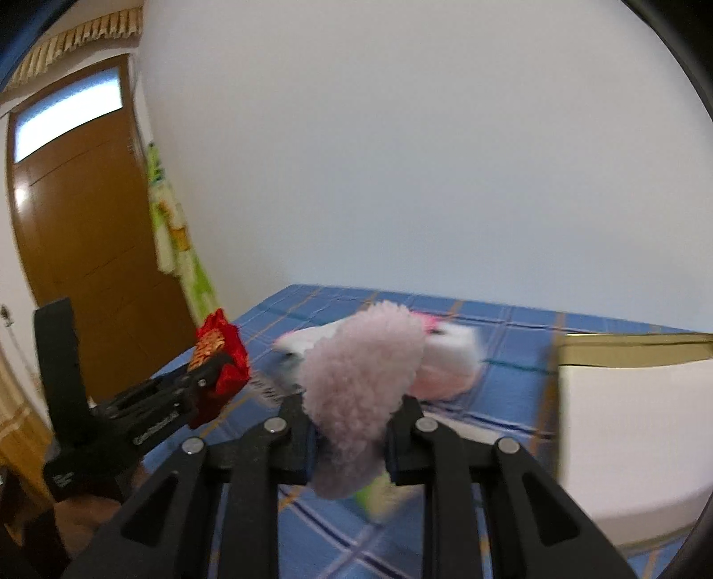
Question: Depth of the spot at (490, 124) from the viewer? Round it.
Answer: 22 centimetres

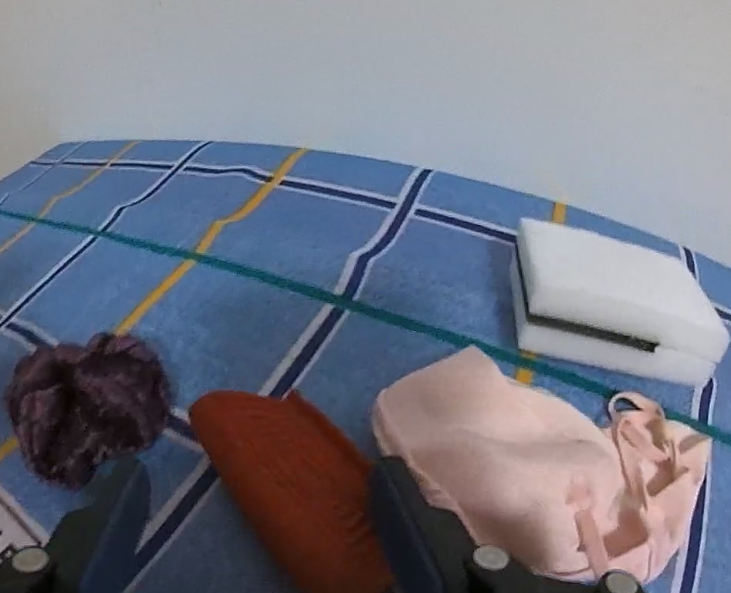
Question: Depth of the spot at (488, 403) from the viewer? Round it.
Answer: 13 centimetres

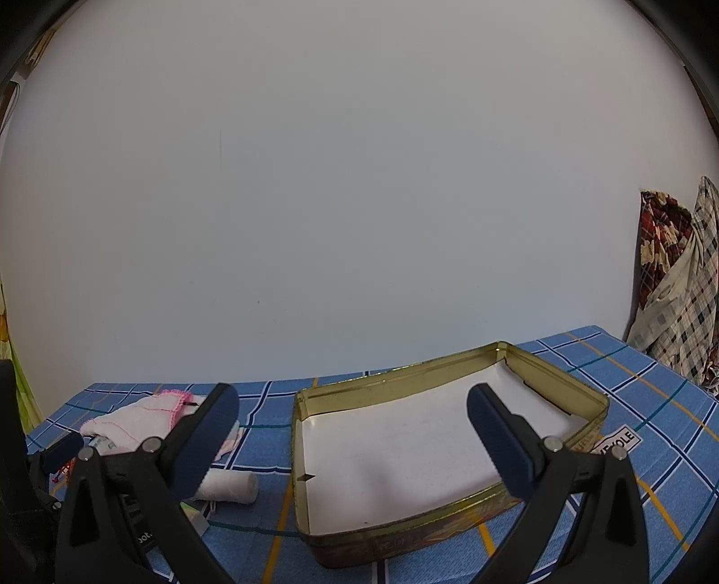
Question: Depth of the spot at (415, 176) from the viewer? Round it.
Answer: 34 centimetres

